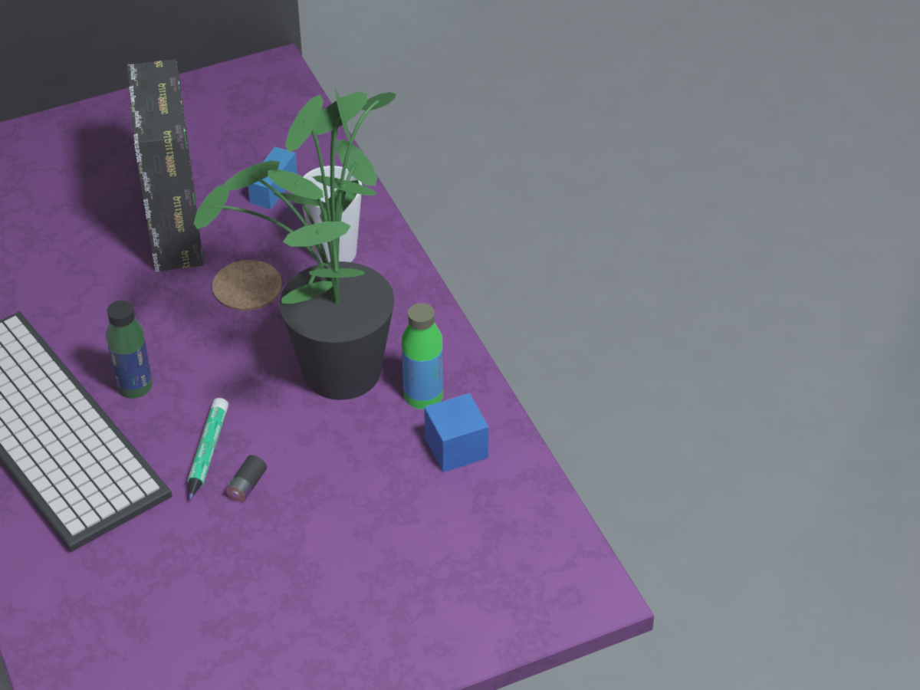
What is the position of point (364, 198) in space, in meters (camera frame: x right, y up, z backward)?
(-0.125, 0.191, -2.514)

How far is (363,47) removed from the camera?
3763mm

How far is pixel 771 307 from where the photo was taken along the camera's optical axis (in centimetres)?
326.3

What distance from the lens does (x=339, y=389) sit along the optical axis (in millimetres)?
2250

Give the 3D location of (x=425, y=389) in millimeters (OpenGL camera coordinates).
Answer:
(-41, -51, -2233)

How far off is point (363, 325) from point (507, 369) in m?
0.998

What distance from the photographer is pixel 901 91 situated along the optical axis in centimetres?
366.2

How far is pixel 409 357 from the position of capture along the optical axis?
7.225ft

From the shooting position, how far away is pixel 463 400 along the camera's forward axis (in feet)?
7.194

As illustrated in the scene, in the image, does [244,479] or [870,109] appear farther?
[870,109]

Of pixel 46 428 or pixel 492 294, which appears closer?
pixel 46 428

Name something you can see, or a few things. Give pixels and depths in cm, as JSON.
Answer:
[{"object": "marker", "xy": [207, 445], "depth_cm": 219.7}]

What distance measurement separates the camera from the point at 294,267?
95.45 inches

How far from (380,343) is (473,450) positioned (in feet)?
0.543

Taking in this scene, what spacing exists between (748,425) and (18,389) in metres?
1.280

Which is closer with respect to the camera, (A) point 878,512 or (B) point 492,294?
(A) point 878,512

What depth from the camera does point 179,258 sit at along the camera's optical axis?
2.411 m

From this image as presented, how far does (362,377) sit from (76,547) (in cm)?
38.2
